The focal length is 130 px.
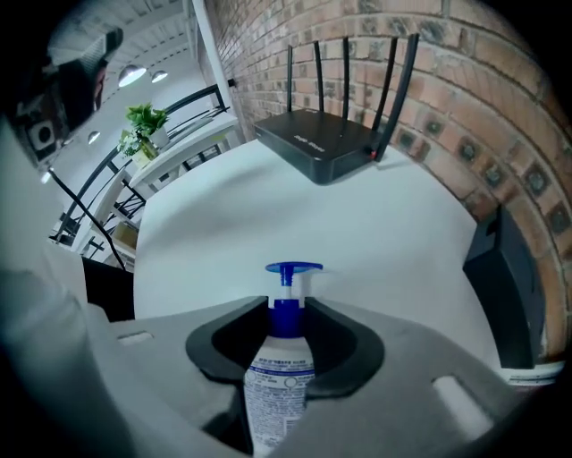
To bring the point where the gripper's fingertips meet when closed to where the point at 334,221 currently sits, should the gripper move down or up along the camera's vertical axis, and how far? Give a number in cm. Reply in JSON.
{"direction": "up", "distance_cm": 6.4}

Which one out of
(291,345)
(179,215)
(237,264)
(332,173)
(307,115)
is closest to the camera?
(291,345)

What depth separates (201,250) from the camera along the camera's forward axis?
0.538ft

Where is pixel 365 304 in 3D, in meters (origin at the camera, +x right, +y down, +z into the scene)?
(0.079, 0.073, 0.111)

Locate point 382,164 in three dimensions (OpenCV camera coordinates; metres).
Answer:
(0.184, -0.126, 0.210)

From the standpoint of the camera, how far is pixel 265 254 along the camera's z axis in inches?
5.94

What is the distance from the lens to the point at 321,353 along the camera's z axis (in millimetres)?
69

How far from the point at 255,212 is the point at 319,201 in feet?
0.296

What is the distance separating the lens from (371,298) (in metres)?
0.113

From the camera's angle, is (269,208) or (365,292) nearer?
(365,292)

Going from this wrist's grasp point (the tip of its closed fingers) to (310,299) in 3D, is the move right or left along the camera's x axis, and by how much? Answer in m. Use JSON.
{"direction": "right", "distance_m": 0.027}

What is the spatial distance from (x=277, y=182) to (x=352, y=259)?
0.158 metres

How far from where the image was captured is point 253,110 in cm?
88.6

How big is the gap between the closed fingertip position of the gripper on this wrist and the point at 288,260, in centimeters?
4.4

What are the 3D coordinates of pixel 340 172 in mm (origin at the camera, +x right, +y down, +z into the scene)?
(81, -86, 184)

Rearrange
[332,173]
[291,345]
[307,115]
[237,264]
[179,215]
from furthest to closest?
[307,115] > [179,215] > [332,173] > [237,264] > [291,345]

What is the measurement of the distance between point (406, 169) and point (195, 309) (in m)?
0.407

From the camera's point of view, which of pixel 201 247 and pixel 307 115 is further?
pixel 307 115

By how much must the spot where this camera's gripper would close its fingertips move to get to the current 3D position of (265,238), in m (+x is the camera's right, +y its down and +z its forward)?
(-0.017, -0.043, 0.055)

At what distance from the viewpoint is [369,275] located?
124 mm

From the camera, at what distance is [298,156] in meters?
0.191

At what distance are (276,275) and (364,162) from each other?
0.735ft

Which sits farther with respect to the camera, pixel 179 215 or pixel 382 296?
pixel 179 215

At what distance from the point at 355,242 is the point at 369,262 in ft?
0.089

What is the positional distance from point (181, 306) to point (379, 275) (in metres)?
0.230

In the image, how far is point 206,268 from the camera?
150 millimetres

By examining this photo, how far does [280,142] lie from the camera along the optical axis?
0.212 metres
